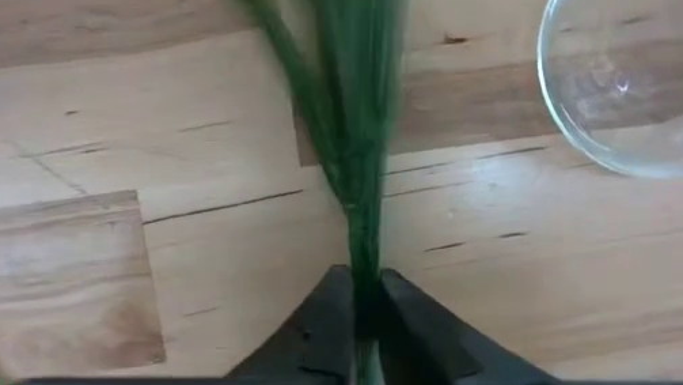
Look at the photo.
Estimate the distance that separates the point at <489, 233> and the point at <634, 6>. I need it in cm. 6.0 cm.
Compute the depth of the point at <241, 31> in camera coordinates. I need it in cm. 9.7 cm.
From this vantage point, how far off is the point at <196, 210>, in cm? 9.9 cm.
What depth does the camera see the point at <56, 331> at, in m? 0.099 m.
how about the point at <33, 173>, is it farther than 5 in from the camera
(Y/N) N.
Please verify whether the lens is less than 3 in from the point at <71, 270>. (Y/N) N.
